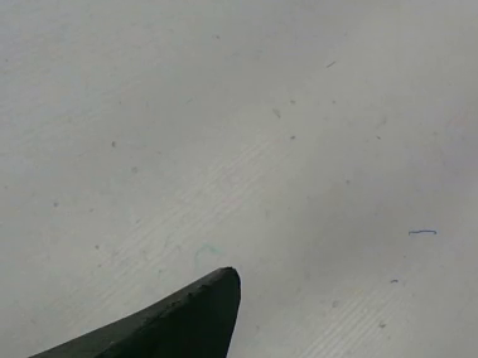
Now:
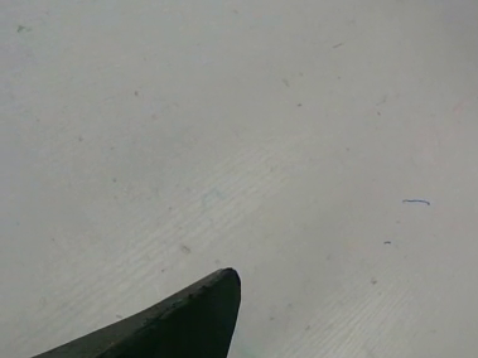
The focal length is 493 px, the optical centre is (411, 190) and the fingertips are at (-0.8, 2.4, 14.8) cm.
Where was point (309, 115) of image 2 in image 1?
[304, 148]
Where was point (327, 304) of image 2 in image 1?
[334, 356]
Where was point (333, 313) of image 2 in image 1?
out of view
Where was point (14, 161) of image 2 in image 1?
out of view
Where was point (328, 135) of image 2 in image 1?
[325, 168]
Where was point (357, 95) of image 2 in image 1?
[354, 119]
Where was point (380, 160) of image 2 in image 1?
[382, 190]
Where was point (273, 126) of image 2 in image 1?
[265, 164]
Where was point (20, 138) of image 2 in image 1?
out of view
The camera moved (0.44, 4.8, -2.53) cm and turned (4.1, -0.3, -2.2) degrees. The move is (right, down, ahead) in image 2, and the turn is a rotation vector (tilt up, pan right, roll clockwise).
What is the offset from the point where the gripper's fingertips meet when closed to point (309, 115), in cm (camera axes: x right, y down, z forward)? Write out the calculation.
Match in image 1: (304, 148)
Lens distortion: small
Without the rotation = (304, 148) rotated by (-4.1, 0.3, 2.2) degrees = (308, 179)
Disparity in y = 179 − 115 = 64 px
Pixels from centre = 179 − 190 = -11 px
Depth = (focal length × move down − pixels from centre × move ahead) / disparity = (493 × 4.8 − (-11) × (-2.53)) / 64 = (2366.4 − 27.83) / 64 = 2338.57 / 64 = 36.5 cm
Right of the camera = (x − centre x) × depth / focal length = (309 − 411) × 36.5 / 493 = -7.6 cm
Down from the camera = (y − centre y) × depth / focal length = (115 − 190) × 36.5 / 493 = -5.6 cm
Offset = (right, down, depth) − fingertips = (-7.6, -5.6, 36.5) − (-0.8, 2.4, 14.8) = (-6.8, -8.0, 21.7) cm
Between the fingers? no
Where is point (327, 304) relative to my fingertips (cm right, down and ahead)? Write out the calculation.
Match in image 1: (334, 356)
Lens distortion: small
Without the rotation = (334, 356) rotated by (-4.1, 0.3, 2.2) degrees = (327, 393)
Disparity in y = 393 − 304 = 89 px
Pixels from centre = 393 − 190 = 203 px
Depth = (focal length × move down − pixels from centre × move ahead) / disparity = (493 × 4.8 − 203 × (-2.53)) / 89 = (2366.4 − (-513.59)) / 89 = 2879.99 / 89 = 32.4 cm
Right of the camera = (x − centre x) × depth / focal length = (327 − 411) × 32.4 / 493 = -5.5 cm
Down from the camera = (y − centre y) × depth / focal length = (304 − 190) × 32.4 / 493 = 7.5 cm
Offset = (right, down, depth) − fingertips = (-5.5, 7.5, 32.4) − (-0.8, 2.4, 14.8) = (-4.7, 5.1, 17.6) cm
Between the fingers? no
